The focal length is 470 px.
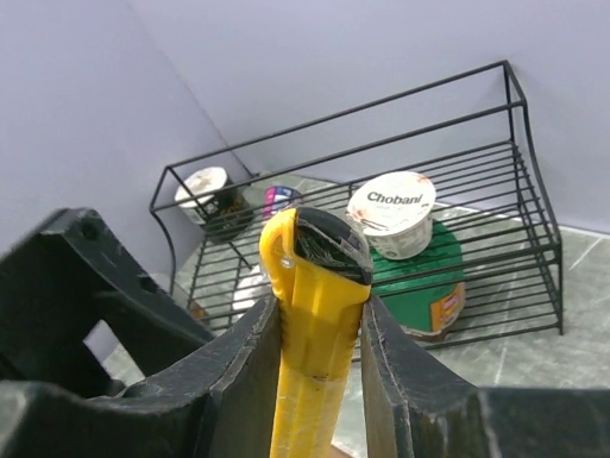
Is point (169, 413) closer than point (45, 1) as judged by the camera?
Yes

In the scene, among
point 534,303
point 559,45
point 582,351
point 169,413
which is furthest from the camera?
point 534,303

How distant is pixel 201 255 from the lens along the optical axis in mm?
844

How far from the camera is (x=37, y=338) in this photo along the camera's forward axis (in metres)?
0.192

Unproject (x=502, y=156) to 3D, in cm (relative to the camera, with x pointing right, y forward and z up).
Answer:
(25.6, 59.4, 9.4)

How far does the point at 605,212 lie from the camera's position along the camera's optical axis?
1.844 ft

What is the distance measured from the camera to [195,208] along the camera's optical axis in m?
0.807

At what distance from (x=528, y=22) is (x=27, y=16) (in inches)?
24.90

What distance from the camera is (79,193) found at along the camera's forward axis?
2.463 ft

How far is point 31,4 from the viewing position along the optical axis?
2.173ft

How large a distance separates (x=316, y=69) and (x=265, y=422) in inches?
23.91

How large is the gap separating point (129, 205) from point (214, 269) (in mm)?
180

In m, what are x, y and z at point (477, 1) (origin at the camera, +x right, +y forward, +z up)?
(0.170, 0.457, 0.224)

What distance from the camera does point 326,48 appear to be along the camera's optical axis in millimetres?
615

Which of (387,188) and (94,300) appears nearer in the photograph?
(94,300)

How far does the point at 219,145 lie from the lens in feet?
3.066

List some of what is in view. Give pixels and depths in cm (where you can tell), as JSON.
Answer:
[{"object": "yellow utility knife", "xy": [308, 382], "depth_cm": 15.0}, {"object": "wire rack", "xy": [489, 168]}]

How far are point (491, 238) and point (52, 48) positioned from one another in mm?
674
